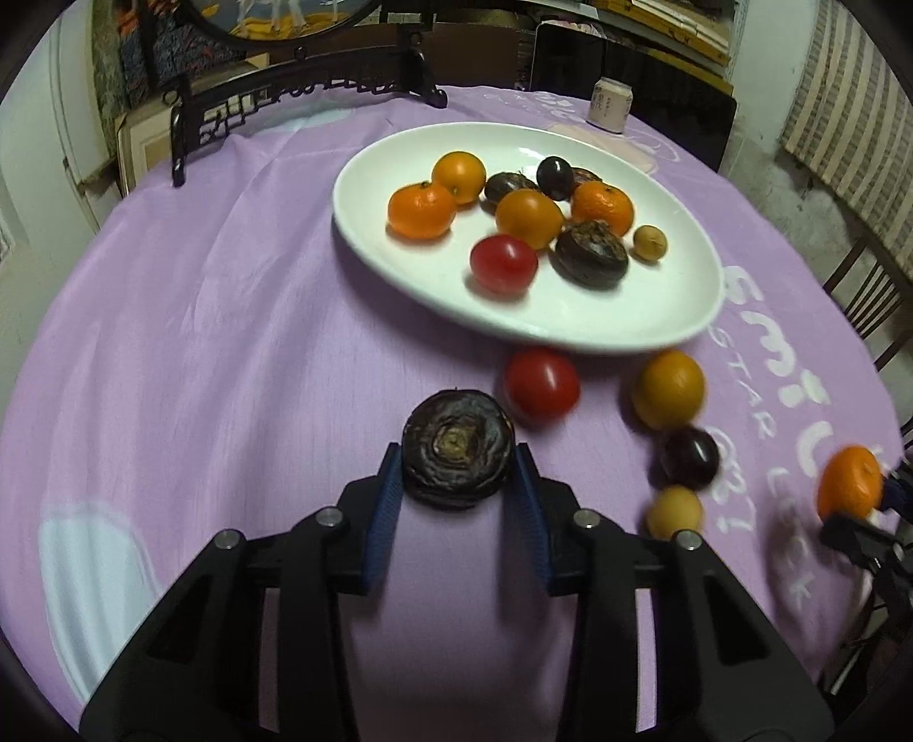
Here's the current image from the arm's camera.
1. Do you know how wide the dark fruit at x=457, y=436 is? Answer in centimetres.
3.6 centimeters
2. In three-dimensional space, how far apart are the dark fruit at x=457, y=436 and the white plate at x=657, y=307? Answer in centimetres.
14.6 centimeters
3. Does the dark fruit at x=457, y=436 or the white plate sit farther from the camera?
the white plate
